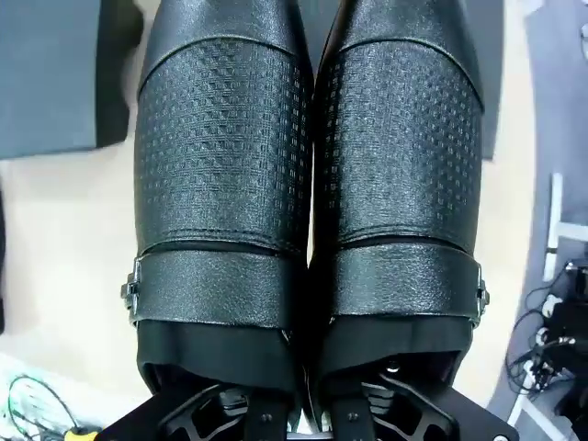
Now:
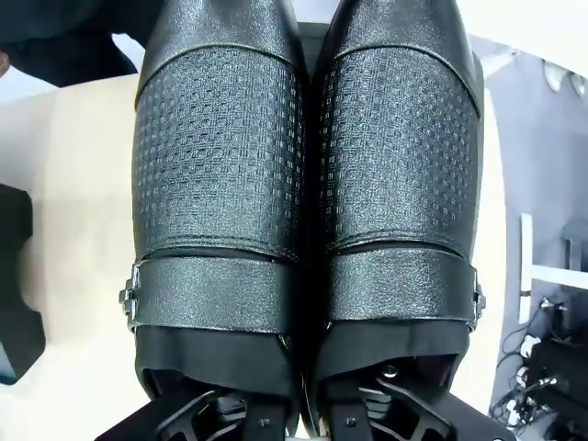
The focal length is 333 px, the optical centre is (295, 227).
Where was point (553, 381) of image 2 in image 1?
[572, 341]
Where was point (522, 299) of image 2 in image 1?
[548, 255]
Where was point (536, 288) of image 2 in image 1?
[562, 247]
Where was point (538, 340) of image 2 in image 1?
[561, 300]
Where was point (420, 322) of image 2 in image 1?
moved
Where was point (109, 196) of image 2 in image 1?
hidden
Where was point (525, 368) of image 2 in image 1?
[546, 329]
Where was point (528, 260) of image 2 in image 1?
[556, 217]
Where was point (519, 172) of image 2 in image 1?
[552, 133]
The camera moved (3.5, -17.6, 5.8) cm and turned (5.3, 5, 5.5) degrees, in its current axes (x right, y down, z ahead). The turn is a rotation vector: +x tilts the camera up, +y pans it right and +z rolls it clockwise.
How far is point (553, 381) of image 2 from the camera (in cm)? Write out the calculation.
Same point in image 1: (572, 341)
Lens distortion: too large to triangulate
Depth by eye ≈ 93.3 cm
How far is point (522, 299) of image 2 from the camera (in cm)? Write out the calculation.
Same point in image 1: (548, 255)
Lens distortion: too large to triangulate
Depth by eye ≈ 117.5 cm
